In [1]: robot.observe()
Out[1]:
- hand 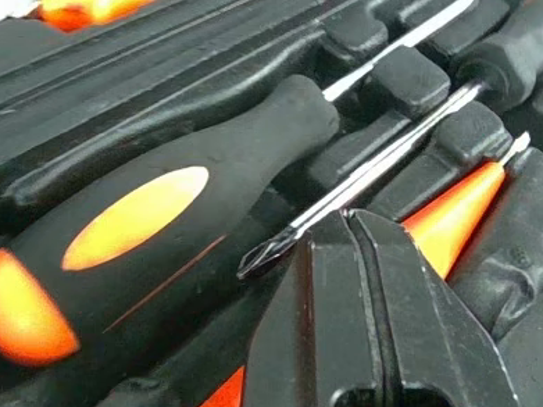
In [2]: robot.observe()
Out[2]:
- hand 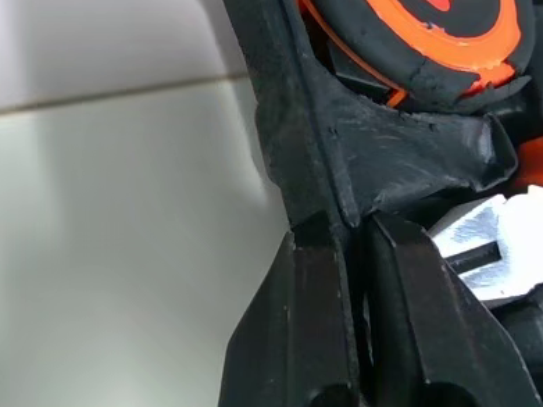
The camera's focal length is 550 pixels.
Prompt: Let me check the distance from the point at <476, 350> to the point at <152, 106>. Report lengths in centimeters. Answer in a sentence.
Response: The Euclidean distance from the point at <476, 350> to the point at <152, 106> measures 8.1cm.

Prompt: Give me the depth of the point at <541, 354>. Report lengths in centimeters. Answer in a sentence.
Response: The picture puts the point at <541, 354> at a depth of 9.5cm.

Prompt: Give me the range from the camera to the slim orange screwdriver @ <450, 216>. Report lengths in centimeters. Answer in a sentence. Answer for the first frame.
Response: The camera sees the slim orange screwdriver @ <450, 216> at a depth of 11.5cm.

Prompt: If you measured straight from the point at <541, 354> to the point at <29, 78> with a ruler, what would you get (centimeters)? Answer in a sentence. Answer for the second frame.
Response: As the crow flies, the point at <541, 354> to the point at <29, 78> is 10.8cm.

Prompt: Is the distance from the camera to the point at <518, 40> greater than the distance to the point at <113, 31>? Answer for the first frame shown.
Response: yep

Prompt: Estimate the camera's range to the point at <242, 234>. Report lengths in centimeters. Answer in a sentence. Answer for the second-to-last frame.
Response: The picture puts the point at <242, 234> at a depth of 11.0cm.

